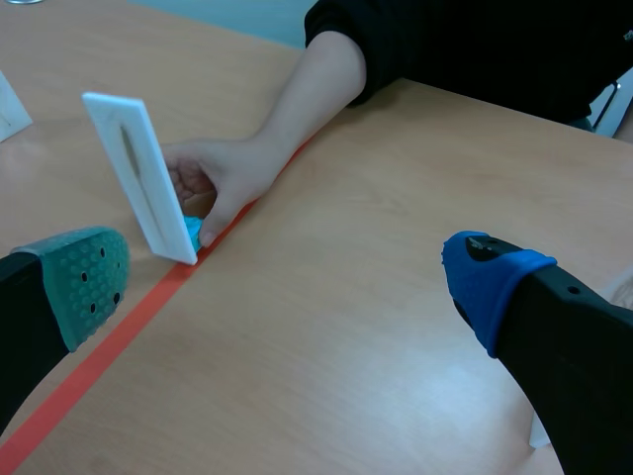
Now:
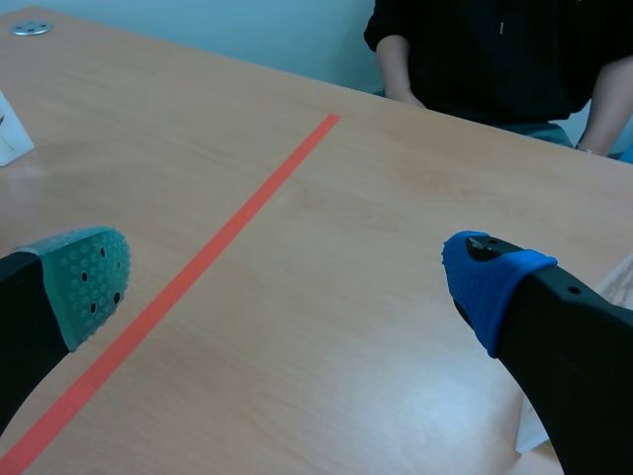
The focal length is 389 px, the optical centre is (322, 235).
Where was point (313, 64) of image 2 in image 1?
hidden
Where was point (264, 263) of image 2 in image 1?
[271, 248]
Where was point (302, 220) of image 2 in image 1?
[310, 203]
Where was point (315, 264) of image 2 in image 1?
[323, 249]
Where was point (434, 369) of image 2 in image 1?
[446, 360]
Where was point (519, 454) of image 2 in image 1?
[533, 449]
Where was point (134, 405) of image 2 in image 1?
[137, 392]
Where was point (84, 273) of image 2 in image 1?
on the gripper
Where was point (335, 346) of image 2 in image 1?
[344, 335]
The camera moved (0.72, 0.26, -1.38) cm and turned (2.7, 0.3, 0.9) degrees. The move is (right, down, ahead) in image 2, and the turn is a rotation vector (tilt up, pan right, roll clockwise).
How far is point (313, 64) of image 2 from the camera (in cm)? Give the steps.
Match in image 1: hidden, so can't triangulate
Depth by eye ≈ 115.4 cm
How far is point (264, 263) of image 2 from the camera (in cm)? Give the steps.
Match in image 1: (271, 248)
Lens distortion: small
Corrected for the turn = (271, 248) rotated by (-2.7, -0.3, -0.9) degrees = (269, 267)
Disparity in x = 269 - 264 = 5 px, too small to triangulate
Depth by eye ≈ 40.3 cm
